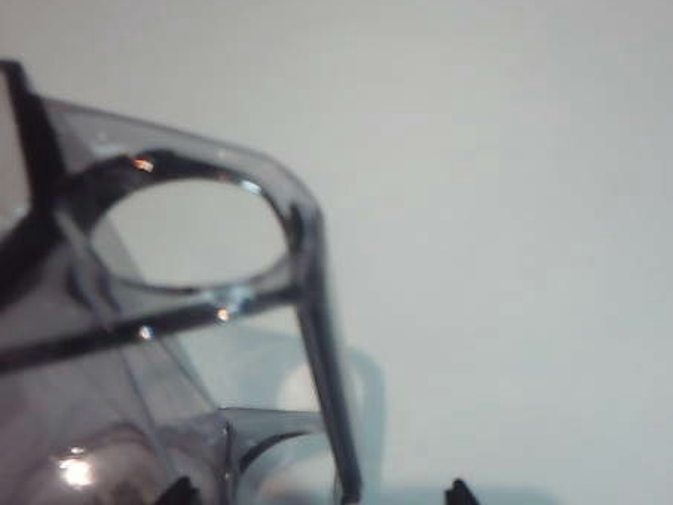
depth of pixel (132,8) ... 13.1 in
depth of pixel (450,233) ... 7.8 in
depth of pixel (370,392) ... 6.7 in
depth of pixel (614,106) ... 8.7 in
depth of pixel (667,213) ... 7.4 in
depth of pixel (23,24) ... 13.4 in
